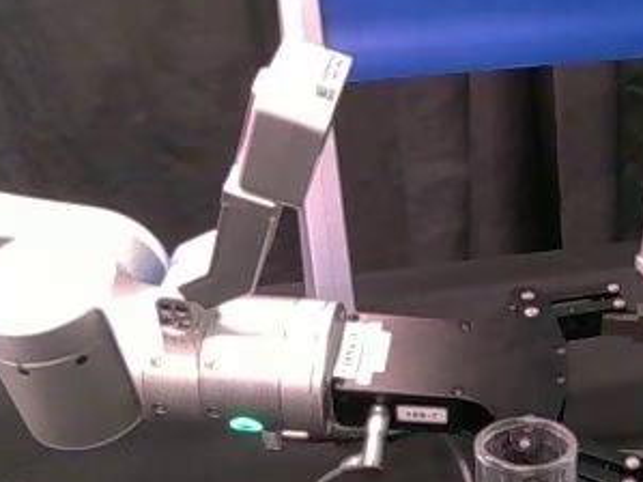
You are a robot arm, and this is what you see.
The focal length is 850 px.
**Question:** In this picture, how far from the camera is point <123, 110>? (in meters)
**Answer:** It's 1.193 m away.

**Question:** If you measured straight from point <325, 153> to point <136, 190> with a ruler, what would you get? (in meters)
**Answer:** ~0.782 m

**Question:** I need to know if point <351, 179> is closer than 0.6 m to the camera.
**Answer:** nope

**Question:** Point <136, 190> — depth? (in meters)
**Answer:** Depth: 1.232 m.

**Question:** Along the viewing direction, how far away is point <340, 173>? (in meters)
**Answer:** That's 1.153 m.

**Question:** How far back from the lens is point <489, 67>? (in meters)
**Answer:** Somewhere near 0.506 m.

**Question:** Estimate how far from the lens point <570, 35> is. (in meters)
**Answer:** Depth: 0.505 m.

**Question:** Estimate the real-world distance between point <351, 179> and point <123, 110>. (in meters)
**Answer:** Roughly 0.318 m in a straight line.

